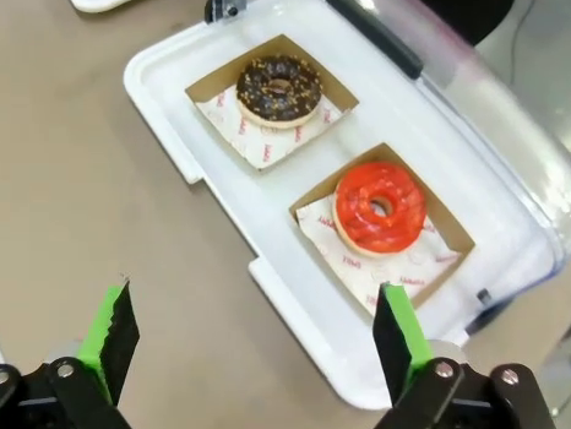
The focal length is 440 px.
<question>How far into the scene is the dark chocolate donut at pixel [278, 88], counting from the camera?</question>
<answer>47.7 cm</answer>
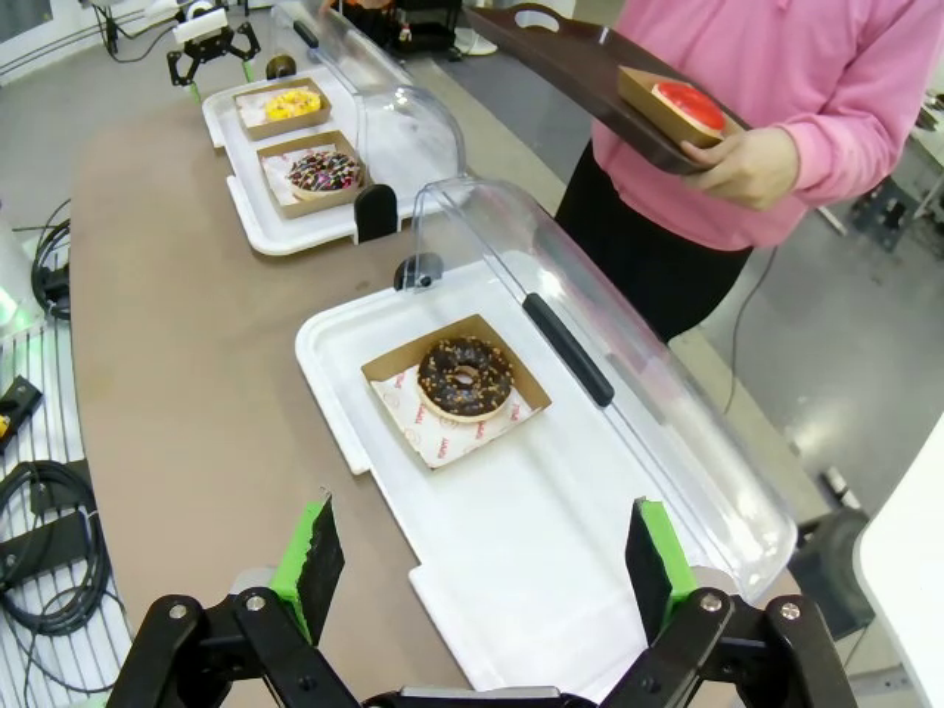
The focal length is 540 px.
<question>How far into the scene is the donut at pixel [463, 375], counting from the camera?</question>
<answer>52.4 cm</answer>
